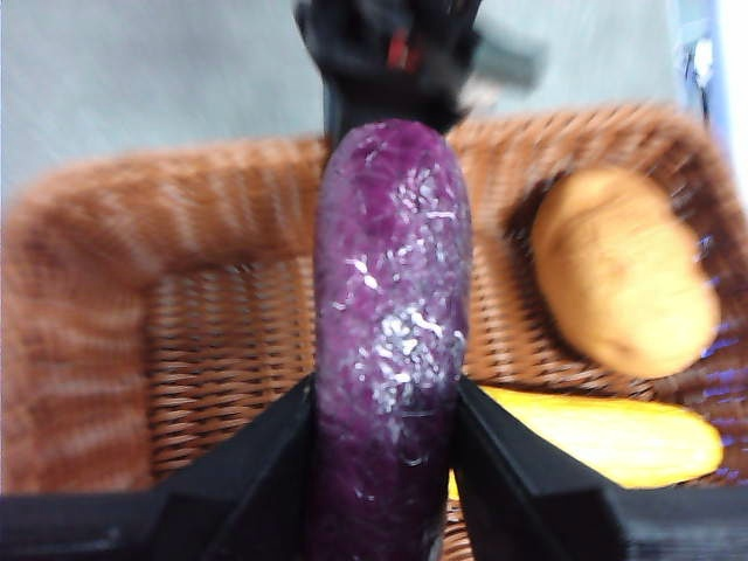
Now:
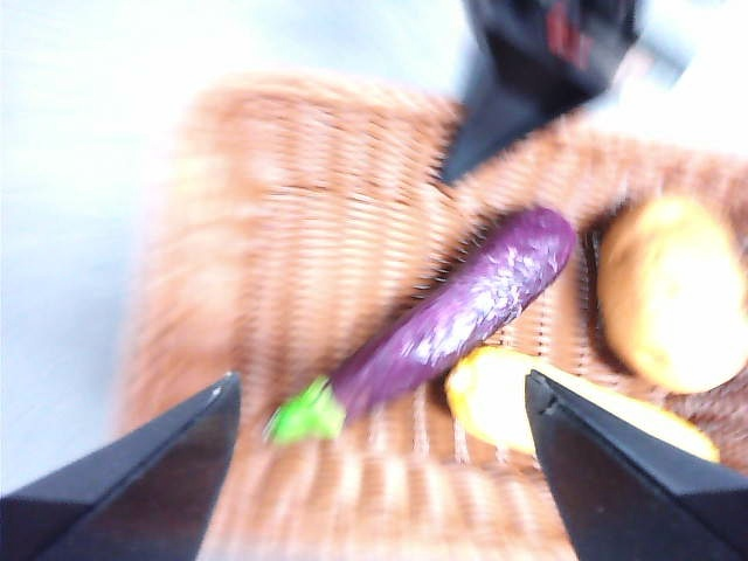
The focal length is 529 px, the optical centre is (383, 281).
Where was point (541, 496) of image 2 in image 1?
on the gripper
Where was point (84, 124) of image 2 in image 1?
out of view
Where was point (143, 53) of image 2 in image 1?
out of view
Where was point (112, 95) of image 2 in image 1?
out of view
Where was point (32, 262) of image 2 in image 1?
out of view
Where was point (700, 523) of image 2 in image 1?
on the gripper
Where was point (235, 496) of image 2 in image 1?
on the gripper
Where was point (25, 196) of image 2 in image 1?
out of view
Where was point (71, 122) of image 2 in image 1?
out of view
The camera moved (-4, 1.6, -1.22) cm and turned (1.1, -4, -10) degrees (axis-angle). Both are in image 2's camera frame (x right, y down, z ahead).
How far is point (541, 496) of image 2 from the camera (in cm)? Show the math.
Same point in image 1: it moves with the camera, so can't triangulate
Depth ≈ 5.7 cm
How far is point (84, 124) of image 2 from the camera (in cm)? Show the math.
Same point in image 1: out of view, so can't triangulate
Depth ≈ 30.3 cm
